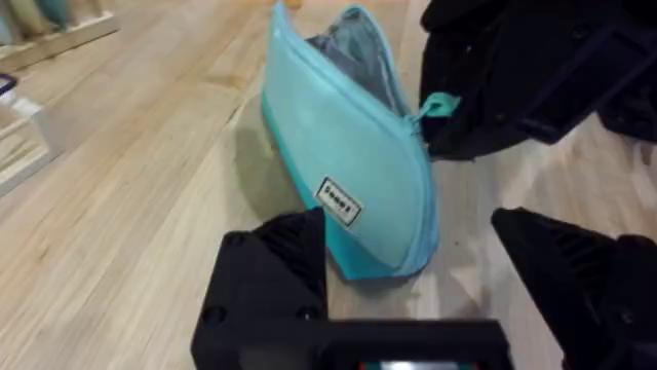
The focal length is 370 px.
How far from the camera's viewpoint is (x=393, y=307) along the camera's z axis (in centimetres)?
24.7

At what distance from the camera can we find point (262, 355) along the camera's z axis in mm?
100

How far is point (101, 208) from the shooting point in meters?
0.259

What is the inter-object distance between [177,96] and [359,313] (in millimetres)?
251

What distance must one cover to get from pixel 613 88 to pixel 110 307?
0.268 meters

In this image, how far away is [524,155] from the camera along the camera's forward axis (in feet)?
1.205

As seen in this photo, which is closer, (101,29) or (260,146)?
(260,146)

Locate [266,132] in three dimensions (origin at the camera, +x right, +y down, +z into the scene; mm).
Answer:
(-52, -50, 331)

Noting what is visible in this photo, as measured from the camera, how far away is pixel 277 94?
28.2 cm

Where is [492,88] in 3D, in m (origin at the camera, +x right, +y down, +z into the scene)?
(0.068, -0.040, 0.152)

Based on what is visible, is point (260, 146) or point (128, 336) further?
point (260, 146)

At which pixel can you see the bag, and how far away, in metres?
(353,176), 0.236 metres

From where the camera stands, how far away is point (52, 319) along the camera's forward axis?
0.690 feet

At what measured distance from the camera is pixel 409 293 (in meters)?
0.255

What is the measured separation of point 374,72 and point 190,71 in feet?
0.595

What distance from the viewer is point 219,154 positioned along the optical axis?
0.306m

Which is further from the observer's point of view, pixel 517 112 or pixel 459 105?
pixel 459 105

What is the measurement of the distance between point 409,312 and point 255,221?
124 mm
